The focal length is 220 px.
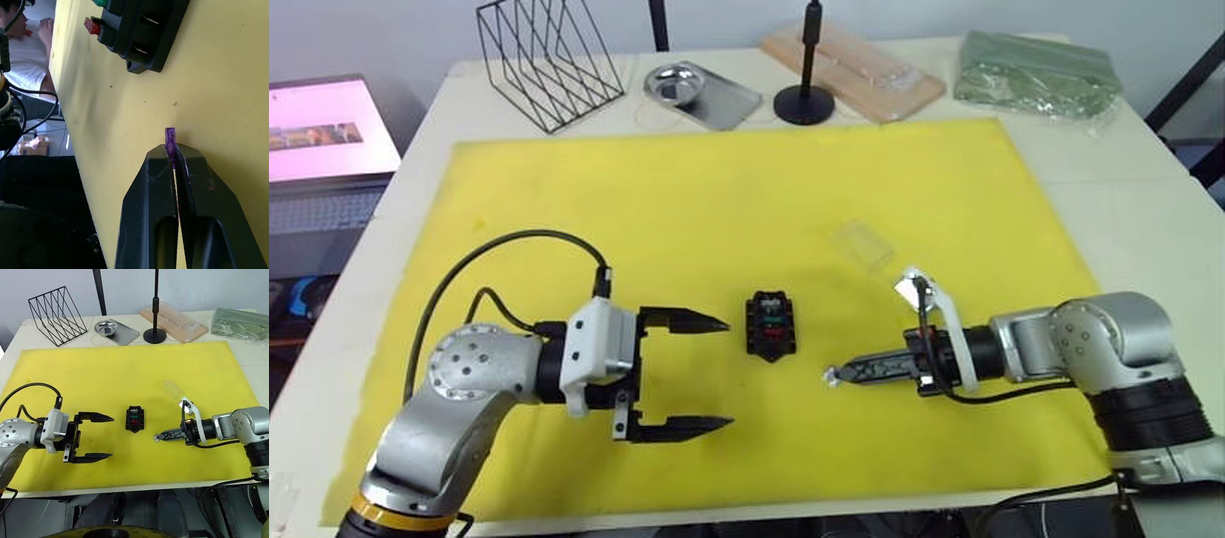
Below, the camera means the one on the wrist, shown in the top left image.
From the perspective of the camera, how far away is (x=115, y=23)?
0.372 ft

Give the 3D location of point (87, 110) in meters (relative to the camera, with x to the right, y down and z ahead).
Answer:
(-0.051, -0.026, 0.245)

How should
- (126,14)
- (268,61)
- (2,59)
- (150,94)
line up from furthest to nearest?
(2,59) → (150,94) → (126,14) → (268,61)

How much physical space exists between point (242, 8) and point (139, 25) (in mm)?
50

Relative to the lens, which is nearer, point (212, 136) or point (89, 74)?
point (212, 136)

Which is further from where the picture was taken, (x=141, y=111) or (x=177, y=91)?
(x=141, y=111)

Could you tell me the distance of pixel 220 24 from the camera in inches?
3.51

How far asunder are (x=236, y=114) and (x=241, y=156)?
0.053 ft

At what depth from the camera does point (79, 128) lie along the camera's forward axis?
0.892 feet

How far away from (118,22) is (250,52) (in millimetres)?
67

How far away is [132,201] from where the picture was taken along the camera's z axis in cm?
6.4

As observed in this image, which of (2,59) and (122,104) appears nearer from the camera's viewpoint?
(122,104)

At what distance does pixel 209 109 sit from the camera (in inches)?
3.65

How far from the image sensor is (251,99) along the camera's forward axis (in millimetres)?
76

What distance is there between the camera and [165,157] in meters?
0.080

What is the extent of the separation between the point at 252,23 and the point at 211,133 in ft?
0.147

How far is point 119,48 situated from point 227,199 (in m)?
0.091

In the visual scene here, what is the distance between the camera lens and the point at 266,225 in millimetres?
68

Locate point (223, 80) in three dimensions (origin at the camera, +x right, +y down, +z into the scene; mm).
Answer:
(37, -22, 87)

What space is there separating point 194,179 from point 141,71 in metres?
0.091

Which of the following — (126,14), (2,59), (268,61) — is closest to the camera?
(268,61)

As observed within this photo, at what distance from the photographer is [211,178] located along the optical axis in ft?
0.230

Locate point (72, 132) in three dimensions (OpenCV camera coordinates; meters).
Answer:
(-0.084, -0.004, 0.307)
